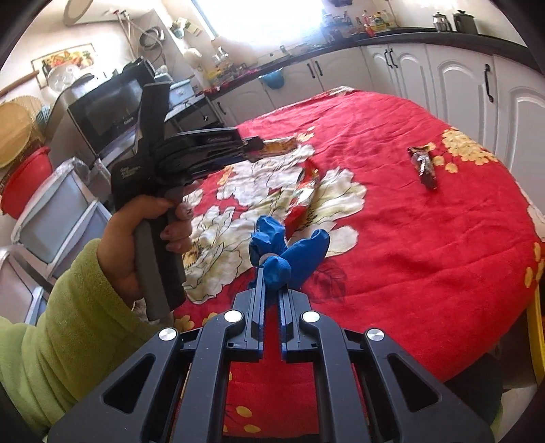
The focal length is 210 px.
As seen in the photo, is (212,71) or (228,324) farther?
(212,71)

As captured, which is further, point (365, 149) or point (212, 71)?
point (212, 71)

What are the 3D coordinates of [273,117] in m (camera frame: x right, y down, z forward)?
(0.006, -0.316, 0.562)

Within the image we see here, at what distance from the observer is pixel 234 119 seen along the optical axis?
1.53m

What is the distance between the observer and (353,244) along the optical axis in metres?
0.17

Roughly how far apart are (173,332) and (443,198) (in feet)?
0.79

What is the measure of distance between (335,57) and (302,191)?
60.90 inches

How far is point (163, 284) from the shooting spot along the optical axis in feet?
0.52

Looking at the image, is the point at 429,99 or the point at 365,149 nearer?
the point at 365,149

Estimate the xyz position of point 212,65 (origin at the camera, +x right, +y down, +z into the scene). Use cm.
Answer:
(-56.9, -153.0, 154.1)

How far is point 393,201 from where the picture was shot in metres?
0.18

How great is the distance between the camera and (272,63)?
5.109 ft

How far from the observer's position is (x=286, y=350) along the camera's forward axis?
65 mm

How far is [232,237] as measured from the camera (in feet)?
0.81

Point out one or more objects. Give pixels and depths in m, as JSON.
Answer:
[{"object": "dark wrapper", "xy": [424, 164], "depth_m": 0.181}, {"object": "crumpled blue glove", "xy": [301, 254], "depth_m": 0.122}, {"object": "long red wrapper", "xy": [303, 194], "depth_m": 0.233}]

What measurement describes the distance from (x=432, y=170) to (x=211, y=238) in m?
0.28

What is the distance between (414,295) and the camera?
12.0 cm

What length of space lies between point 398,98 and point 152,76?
36.29 inches
